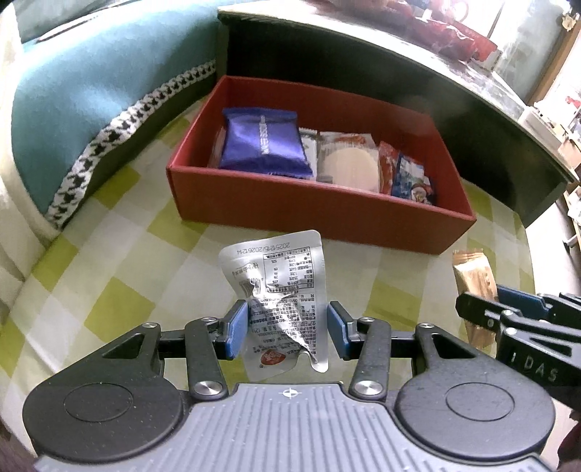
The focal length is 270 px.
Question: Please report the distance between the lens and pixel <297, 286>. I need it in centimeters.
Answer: 15.2

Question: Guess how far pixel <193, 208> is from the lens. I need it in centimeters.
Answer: 23.5

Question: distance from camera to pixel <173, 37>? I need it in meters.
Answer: 0.240

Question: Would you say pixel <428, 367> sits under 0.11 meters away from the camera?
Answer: Yep

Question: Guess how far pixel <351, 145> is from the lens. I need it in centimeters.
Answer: 25.5

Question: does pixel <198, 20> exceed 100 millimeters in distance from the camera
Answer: Yep

